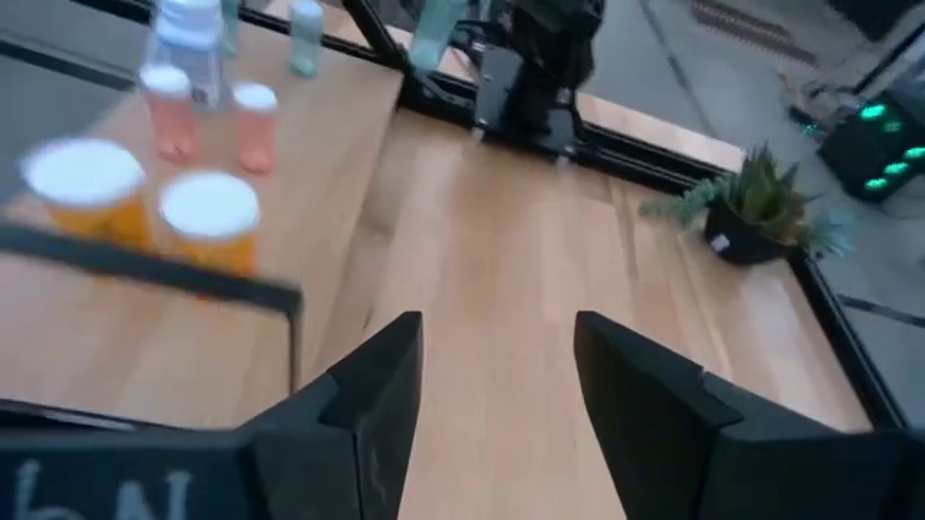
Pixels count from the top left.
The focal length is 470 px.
Would you say the white cap at x=81, y=172 is left or right of the gripper?
Left

how much further does the gripper need to advance to be level with the white cap at x=81, y=172
Use millimeters. Roughly is fine.
123 mm

Please give the horizontal and the vertical move that line up the jaws with the white bottle at x=188, y=35. Use millimeters. Roughly is fine.
204 mm to the left, 85 mm up

Determine the axial distance between the fingertips and the white bottle at x=188, y=35. Use millimeters. Roughly is fine.
259 mm

